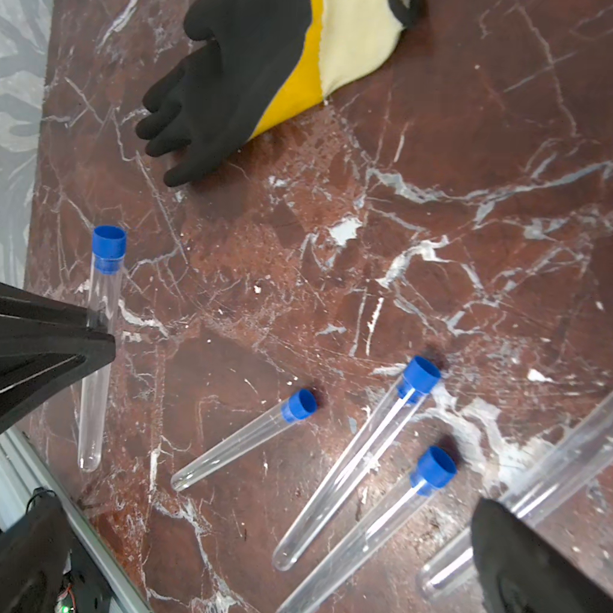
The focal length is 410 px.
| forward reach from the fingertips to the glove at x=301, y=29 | 0.228 metres |
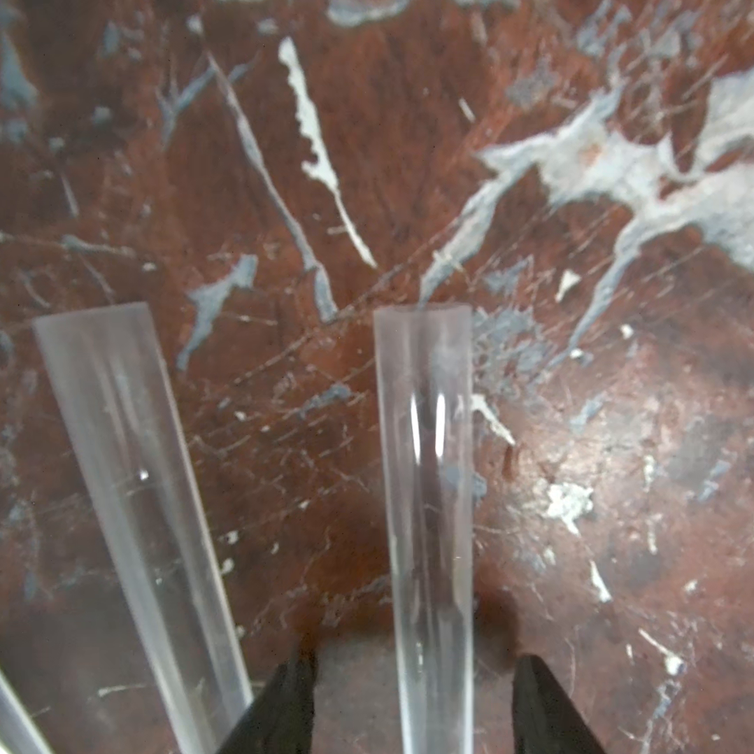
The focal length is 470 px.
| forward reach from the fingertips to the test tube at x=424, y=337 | 0.016 metres |
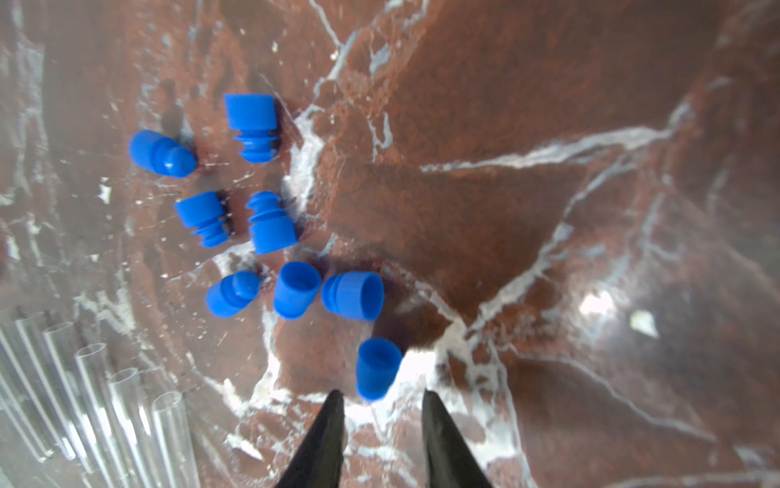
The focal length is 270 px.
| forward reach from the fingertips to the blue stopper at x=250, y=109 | 0.036 metres |
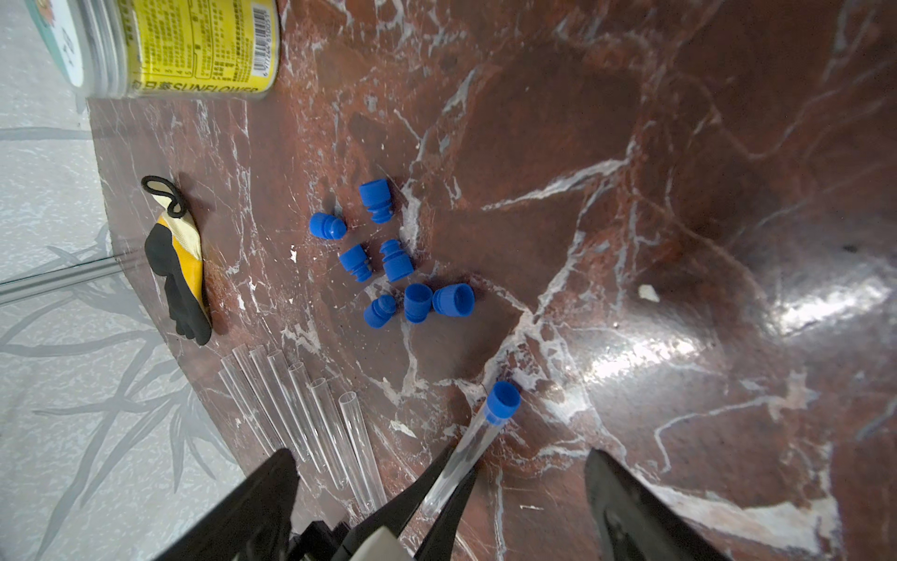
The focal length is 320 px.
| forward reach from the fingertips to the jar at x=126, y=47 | 0.103 metres |
